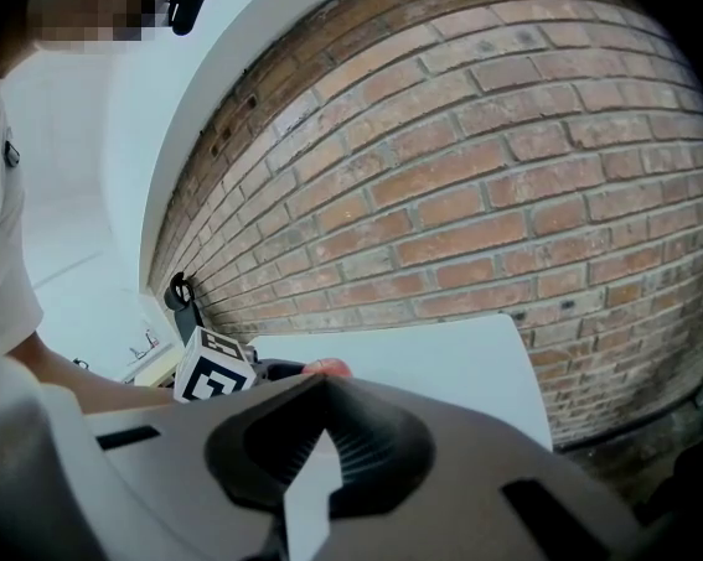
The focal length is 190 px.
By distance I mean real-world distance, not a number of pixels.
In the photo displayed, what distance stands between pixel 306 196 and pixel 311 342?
0.375 meters

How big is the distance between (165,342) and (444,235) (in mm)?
2338

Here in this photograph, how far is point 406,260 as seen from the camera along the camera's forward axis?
0.345 metres

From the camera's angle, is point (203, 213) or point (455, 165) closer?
point (455, 165)

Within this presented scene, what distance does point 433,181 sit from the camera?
0.895 ft

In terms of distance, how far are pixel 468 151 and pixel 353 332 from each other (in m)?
0.435

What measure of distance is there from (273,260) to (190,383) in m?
0.381

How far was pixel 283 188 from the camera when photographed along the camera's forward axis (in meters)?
0.377

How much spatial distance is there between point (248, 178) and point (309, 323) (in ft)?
1.392

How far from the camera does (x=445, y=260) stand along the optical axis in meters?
0.316

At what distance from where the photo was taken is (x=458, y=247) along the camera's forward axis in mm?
299

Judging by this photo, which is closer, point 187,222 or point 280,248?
point 280,248

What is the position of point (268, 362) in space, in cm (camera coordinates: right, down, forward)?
(-12.4, 12.3, 25.2)

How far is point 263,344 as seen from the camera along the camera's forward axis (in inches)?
23.45

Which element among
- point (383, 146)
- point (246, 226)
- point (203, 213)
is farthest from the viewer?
point (203, 213)

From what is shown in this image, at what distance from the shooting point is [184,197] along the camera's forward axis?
1.745 ft

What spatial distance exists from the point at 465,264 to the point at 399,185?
17.6cm

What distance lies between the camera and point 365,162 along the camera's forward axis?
11.78 inches

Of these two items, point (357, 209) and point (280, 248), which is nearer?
point (357, 209)

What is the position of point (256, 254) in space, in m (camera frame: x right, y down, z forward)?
(-0.273, -0.076, 0.496)

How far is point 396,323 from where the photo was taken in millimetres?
410

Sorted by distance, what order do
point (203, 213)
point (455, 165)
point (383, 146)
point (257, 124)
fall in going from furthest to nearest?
1. point (203, 213)
2. point (257, 124)
3. point (383, 146)
4. point (455, 165)

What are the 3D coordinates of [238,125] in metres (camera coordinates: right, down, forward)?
(-0.269, -0.388, 0.340)
